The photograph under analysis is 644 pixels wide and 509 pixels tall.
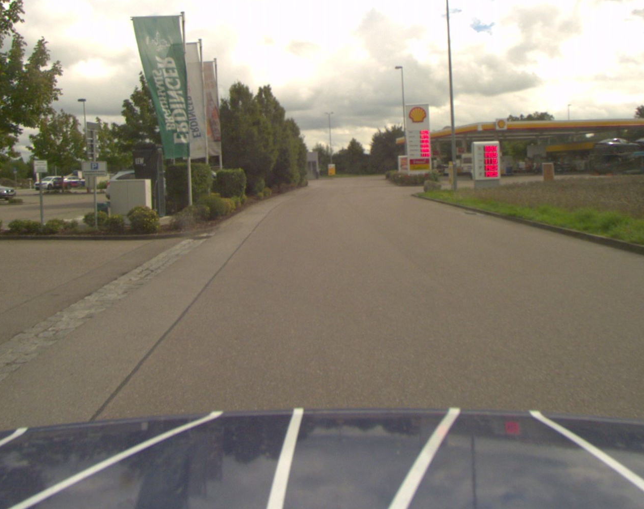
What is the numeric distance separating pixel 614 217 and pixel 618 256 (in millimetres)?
2415

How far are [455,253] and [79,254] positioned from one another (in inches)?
305

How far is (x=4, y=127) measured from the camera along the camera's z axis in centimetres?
1242

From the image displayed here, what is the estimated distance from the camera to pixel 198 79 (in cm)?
1660

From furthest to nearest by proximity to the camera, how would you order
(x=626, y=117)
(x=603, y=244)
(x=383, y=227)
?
(x=626, y=117) → (x=383, y=227) → (x=603, y=244)

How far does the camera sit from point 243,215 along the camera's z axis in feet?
54.7

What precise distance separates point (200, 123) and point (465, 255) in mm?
11862

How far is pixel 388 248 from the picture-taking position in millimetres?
9691

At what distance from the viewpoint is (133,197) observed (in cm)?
1285

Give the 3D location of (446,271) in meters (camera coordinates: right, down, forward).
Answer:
(1.95, 0.24, 7.59)

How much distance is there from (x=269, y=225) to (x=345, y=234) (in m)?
3.43

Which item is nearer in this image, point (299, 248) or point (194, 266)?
point (194, 266)

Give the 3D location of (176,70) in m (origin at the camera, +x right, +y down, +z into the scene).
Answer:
(-4.60, -5.73, 13.58)

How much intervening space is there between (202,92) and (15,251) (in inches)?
360

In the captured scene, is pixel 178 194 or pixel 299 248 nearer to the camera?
pixel 299 248

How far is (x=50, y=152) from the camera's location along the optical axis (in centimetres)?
4007

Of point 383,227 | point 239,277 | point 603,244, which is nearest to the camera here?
point 239,277

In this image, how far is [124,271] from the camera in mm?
7977

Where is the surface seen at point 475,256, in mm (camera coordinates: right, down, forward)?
(2789, -4, 8752)

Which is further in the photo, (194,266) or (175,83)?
(175,83)

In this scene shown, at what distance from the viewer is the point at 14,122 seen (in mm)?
12255

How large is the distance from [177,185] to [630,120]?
176 feet

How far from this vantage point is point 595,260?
27.4 feet
